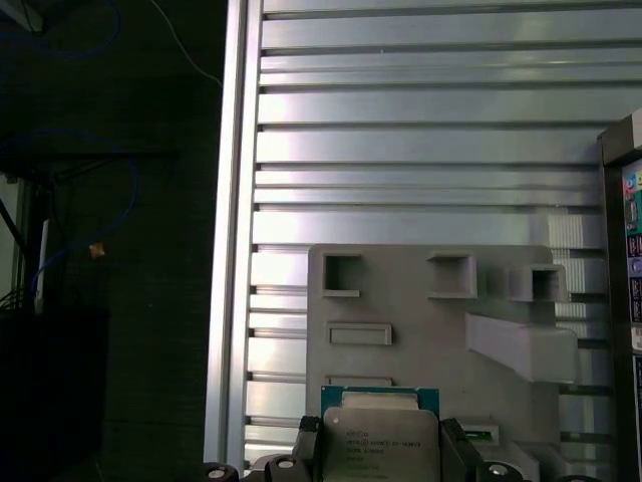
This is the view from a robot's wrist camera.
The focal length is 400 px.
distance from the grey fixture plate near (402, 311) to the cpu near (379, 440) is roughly 229 millimetres
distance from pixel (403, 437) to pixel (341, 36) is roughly 374 millimetres
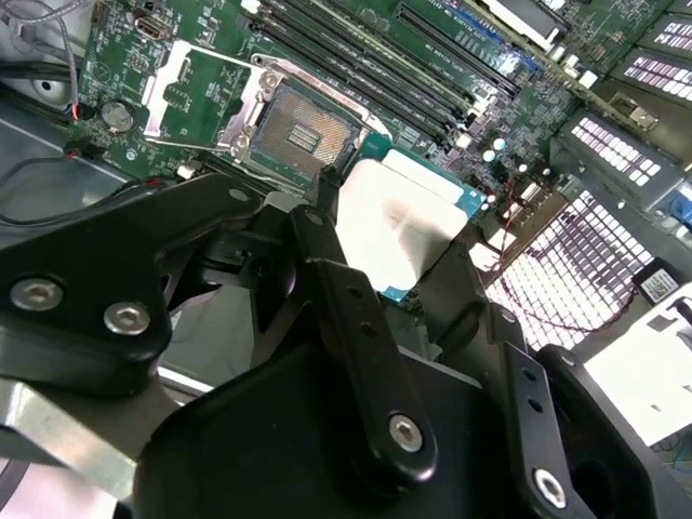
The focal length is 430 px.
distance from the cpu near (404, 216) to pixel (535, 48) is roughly 115 millimetres
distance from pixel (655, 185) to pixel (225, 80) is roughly 243 millimetres
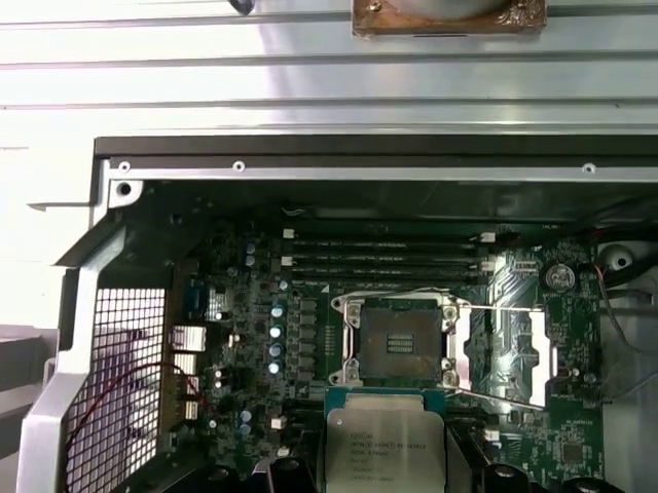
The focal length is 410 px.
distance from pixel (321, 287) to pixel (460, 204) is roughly 116 millimetres
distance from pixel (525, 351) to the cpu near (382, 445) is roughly 195 millimetres
